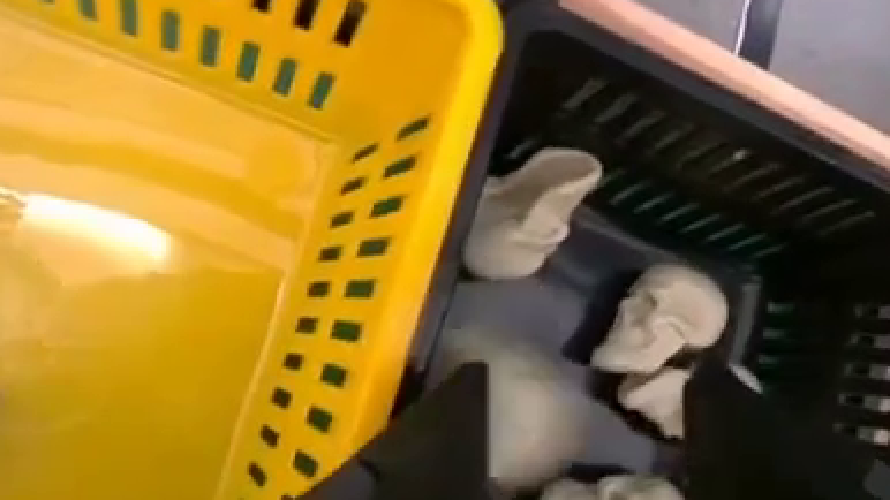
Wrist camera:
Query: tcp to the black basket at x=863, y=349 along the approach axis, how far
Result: 6.1 cm.
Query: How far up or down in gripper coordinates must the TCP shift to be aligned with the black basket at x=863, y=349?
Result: 2.4 cm down.
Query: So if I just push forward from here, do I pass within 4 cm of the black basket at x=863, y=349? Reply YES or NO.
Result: NO.
